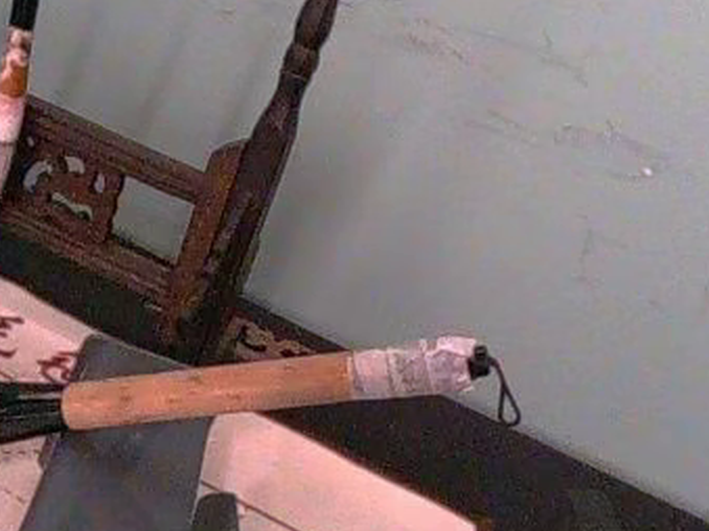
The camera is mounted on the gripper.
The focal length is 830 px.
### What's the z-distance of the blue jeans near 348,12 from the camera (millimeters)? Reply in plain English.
I can't tell, because I don't see any blue jeans.

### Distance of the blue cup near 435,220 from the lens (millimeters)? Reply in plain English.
There isn't a blue cup in this view.

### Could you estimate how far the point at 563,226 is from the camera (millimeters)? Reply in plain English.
I'd estimate 405 mm.

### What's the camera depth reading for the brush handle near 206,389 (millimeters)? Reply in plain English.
Its depth is about 221 mm.

